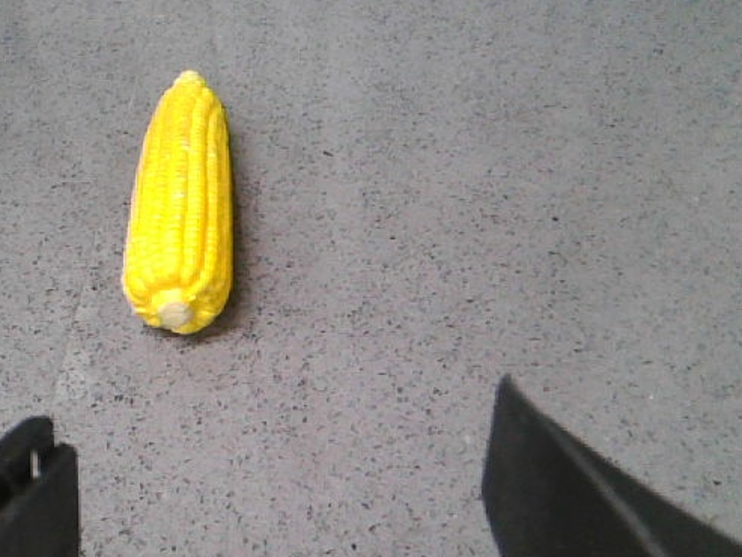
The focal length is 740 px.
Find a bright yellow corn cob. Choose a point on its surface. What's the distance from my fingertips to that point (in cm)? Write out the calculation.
Where the fingertips would meet: at (280, 464), depth ~ 11.7 cm
Bright yellow corn cob: at (178, 267), depth ~ 31.3 cm
Forward = object depth - fingertip depth = 31.3 - 11.7 = 19.6 cm
Right of the fingertips ~ -3.8 cm
Down from the fingertips ~ -2.9 cm
Straight-line distance = sqrt(forward**2 + right**2 + down**2) = sqrt(19.6**2 + (-3.8)**2 + (-2.9)**2) = 20.2 cm
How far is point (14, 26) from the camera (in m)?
0.54
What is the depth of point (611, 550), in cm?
7.8
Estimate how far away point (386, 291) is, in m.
0.36
